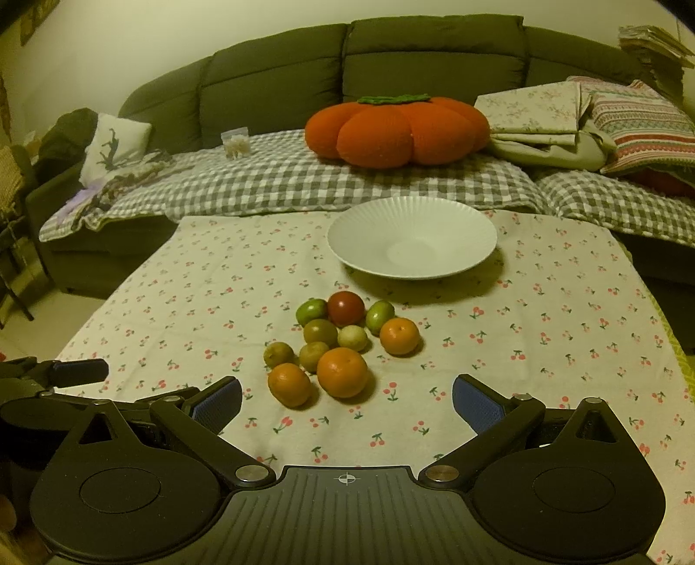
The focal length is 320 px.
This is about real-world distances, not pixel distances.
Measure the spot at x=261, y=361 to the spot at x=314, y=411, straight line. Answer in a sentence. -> The segment joining the spot at x=261, y=361 and the spot at x=314, y=411 has a length of 79mm.
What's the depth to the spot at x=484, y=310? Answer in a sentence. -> The estimated depth of the spot at x=484, y=310 from the camera is 315mm.
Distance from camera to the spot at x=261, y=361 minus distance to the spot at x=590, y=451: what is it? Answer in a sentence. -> The difference in camera distance, the spot at x=261, y=361 minus the spot at x=590, y=451, is 245mm.
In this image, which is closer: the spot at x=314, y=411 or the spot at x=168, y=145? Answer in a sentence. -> Of the spot at x=168, y=145 and the spot at x=314, y=411, the one nearer the lens is the spot at x=314, y=411.
